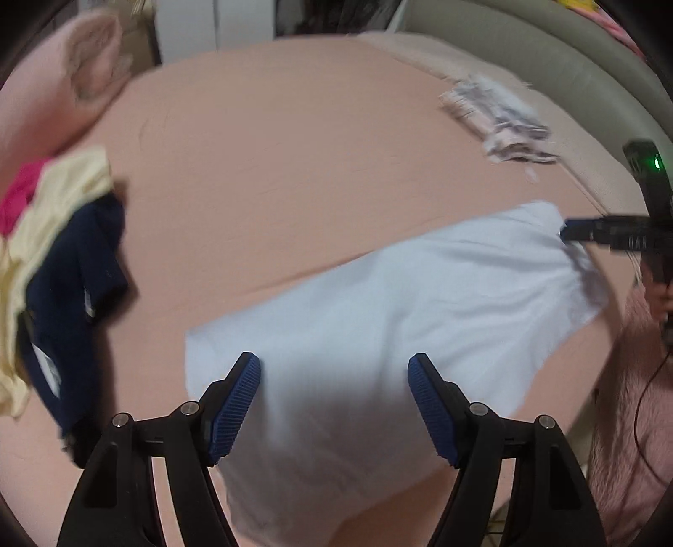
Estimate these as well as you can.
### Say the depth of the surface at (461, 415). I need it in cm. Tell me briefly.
The range from the camera to the surface at (461, 415) is 7.5 cm.

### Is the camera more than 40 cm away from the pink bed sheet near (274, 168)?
nope

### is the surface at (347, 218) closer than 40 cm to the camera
yep

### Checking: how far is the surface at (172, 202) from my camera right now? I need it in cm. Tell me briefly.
From the viewpoint of this photo, the surface at (172, 202) is 25.6 cm away.

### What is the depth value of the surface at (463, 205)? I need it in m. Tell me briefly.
Looking through the camera, the surface at (463, 205) is about 0.284 m away.

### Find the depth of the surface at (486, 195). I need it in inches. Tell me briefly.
Along the camera's viewing axis, the surface at (486, 195) is 11.9 in out.

